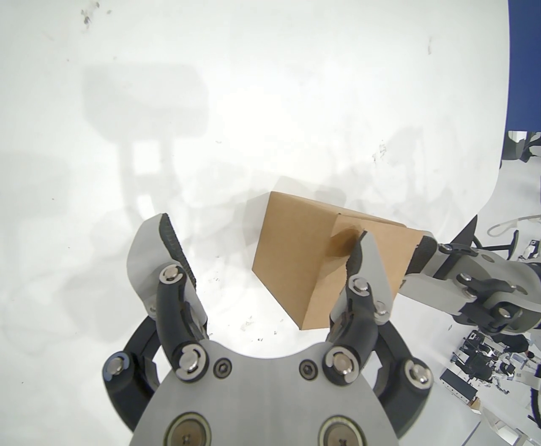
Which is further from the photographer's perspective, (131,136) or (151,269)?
(131,136)

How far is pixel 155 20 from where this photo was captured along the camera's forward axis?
4.28 inches

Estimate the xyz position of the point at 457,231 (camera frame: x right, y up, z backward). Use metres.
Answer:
(0.413, -0.005, -0.408)

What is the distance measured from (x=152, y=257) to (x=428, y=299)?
0.640 feet

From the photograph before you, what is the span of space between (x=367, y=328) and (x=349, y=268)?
40 millimetres

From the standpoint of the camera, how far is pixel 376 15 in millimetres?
170

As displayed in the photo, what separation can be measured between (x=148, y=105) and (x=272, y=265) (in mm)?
141

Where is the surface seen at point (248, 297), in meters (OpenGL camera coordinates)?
(-0.015, -0.071, -0.209)

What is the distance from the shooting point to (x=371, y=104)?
200mm

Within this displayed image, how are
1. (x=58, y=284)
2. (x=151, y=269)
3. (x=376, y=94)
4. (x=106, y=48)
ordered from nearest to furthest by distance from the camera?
(x=151, y=269), (x=106, y=48), (x=58, y=284), (x=376, y=94)

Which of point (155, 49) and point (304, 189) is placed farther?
point (304, 189)

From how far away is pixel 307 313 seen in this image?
0.129 m

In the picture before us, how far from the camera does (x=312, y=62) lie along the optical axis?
159 millimetres

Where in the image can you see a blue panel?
[524,63]

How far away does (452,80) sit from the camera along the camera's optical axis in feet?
0.814

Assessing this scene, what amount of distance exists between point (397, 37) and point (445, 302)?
0.837 feet

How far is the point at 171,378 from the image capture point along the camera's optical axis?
0.184ft

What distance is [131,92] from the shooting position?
0.116 metres
